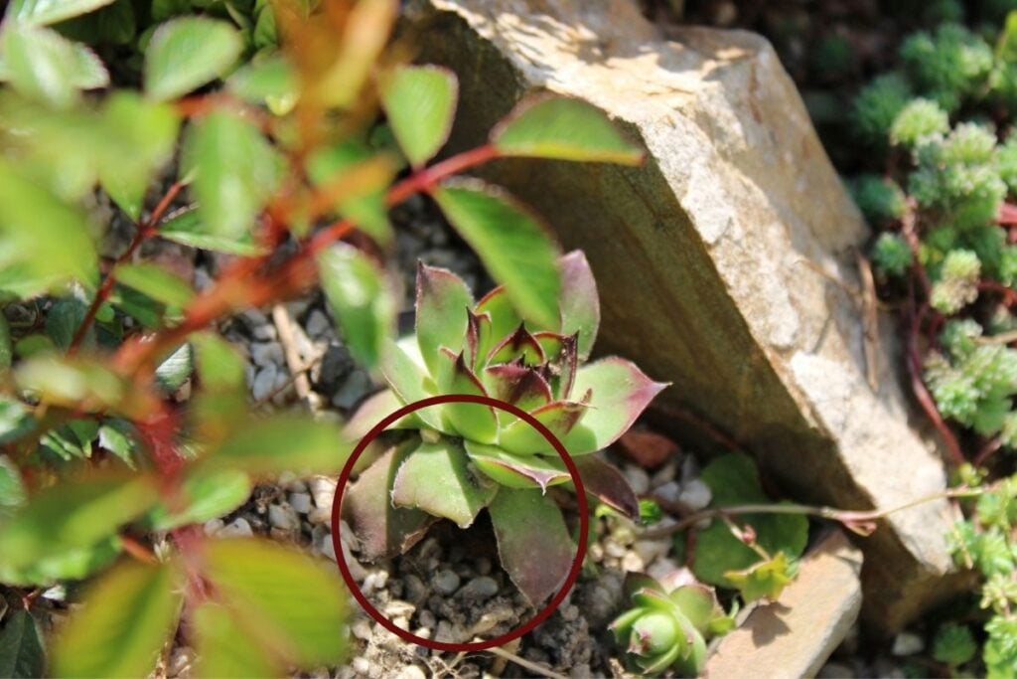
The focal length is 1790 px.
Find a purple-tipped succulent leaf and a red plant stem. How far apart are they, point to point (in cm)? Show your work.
Purple-tipped succulent leaf: pixel (532, 540), depth ≈ 47.2 cm
Red plant stem: pixel (282, 276), depth ≈ 33.8 cm
Difference across the image ≈ 8.1 cm
Depth difference = 47.2 - 33.8 = 13.4 cm
Distance = √(difference across the image² + depth difference²) = √(8.1² + 13.4²) = 15.7 cm
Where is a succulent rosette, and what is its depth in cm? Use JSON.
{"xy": [497, 437], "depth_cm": 46.8}
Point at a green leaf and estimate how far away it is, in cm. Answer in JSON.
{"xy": [283, 447], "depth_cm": 32.7}
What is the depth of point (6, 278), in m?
0.399
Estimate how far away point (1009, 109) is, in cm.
60.5
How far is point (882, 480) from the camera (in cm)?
53.3
